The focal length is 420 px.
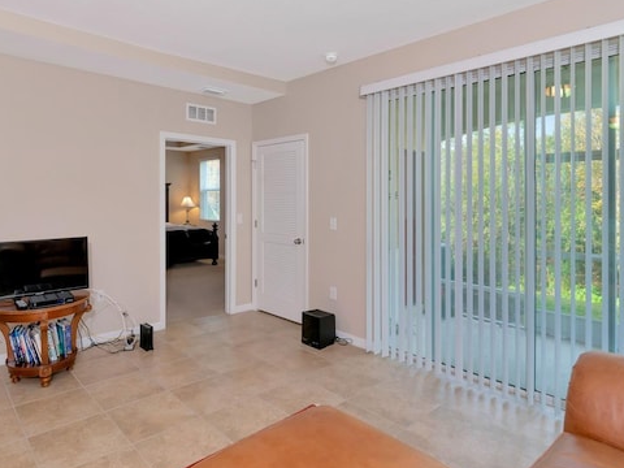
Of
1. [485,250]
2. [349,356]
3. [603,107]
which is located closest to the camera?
[603,107]

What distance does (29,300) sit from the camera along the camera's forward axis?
10.3 ft

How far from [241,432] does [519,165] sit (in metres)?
2.46

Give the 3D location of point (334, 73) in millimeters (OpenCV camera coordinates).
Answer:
(212, -1552, 4105)

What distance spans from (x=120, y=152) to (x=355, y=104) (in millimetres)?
2278

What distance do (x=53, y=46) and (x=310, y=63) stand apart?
84.5 inches

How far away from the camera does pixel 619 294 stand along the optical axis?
259 cm

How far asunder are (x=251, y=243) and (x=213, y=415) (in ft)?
8.84

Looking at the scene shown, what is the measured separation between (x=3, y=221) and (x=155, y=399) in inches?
76.4

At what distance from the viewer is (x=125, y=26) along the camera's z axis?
3.07m

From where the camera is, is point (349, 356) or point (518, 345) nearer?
point (518, 345)

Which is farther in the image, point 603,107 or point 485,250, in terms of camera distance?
point 485,250

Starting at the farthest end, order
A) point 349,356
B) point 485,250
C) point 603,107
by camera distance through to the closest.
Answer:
point 349,356, point 485,250, point 603,107

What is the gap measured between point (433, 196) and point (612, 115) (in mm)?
1197

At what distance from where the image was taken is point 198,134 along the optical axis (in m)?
4.57

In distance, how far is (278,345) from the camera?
402 cm

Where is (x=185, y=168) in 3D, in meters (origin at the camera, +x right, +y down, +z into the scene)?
(-3.11, -1.61, 10.18)

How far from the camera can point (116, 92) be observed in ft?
12.8

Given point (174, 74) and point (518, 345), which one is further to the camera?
point (174, 74)

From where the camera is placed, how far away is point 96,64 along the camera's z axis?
11.5 ft

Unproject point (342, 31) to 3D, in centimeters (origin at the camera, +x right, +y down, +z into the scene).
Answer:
(23, -156, 328)

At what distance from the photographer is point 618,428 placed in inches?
64.0

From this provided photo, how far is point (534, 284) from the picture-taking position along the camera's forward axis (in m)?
2.91
